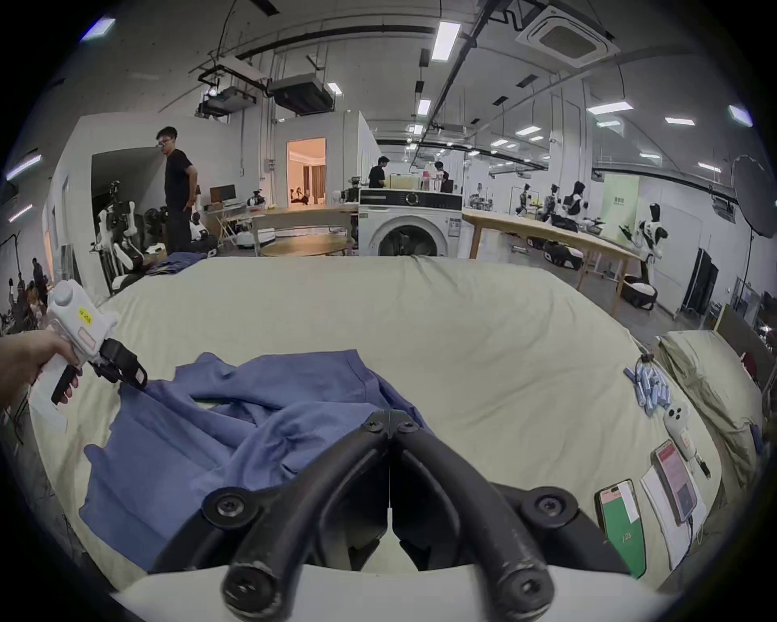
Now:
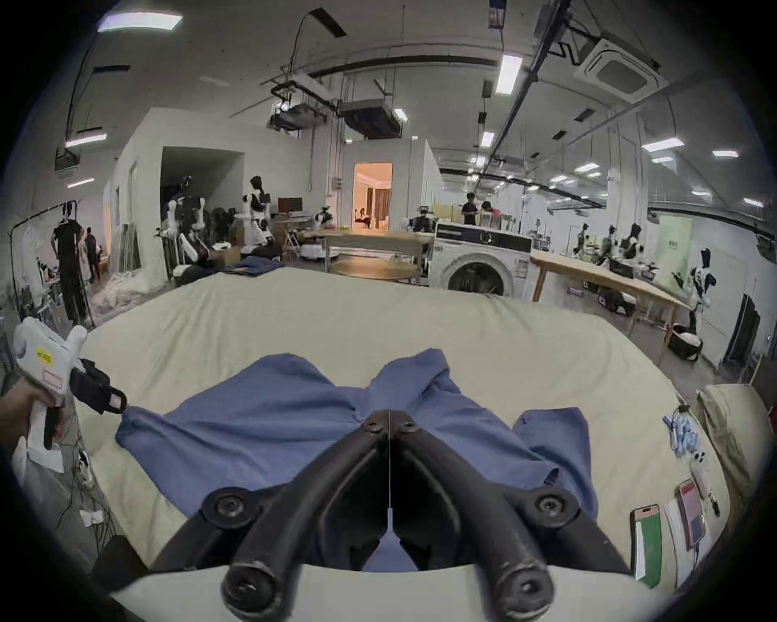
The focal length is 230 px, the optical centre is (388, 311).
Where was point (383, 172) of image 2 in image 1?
[316, 148]
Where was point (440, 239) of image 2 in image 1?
[364, 206]
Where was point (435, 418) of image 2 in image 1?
[329, 399]
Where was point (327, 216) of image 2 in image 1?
[259, 200]
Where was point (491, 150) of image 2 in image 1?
[428, 118]
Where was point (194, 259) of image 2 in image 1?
[130, 267]
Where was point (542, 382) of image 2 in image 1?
[468, 342]
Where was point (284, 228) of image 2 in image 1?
[218, 219]
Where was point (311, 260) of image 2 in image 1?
[248, 248]
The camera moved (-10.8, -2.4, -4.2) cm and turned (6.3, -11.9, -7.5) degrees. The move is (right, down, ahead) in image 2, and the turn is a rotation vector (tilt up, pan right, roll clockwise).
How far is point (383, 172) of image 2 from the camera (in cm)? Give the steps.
Same point in image 1: (316, 148)
Lens distortion: too large to triangulate
Depth ≈ 584.2 cm
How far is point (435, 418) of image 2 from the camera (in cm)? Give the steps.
Same point in image 1: (329, 399)
Lens distortion: too large to triangulate
Depth ≈ 32.2 cm
